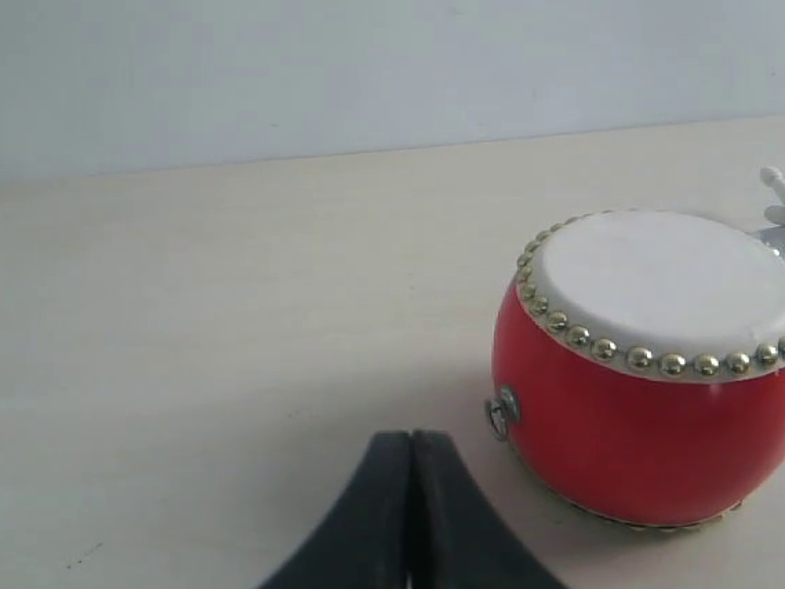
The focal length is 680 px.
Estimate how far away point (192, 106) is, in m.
0.636
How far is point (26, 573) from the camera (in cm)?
31.1
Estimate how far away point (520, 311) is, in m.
0.299
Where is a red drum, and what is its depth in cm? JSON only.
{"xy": [656, 352], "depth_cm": 25.9}
